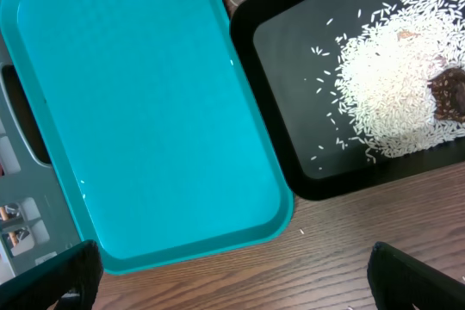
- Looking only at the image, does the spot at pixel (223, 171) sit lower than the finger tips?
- No.
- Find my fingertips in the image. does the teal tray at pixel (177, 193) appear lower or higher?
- In the image, the teal tray at pixel (177, 193) appears higher than the fingertips.
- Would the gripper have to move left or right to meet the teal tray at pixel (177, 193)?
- Looks like left.
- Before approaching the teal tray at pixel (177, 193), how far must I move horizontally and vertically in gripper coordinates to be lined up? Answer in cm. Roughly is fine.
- The in-plane displacement from the gripper axis to the teal tray at pixel (177, 193) amounts to 7 centimetres to the left and 11 centimetres down.
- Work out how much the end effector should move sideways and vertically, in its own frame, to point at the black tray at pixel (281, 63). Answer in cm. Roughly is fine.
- It's 5 centimetres to the right and 4 centimetres up in the gripper's frame.
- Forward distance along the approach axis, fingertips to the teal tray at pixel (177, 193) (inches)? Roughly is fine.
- 9 inches ahead.
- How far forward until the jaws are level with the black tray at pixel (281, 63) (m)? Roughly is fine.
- 0.22 metres more.
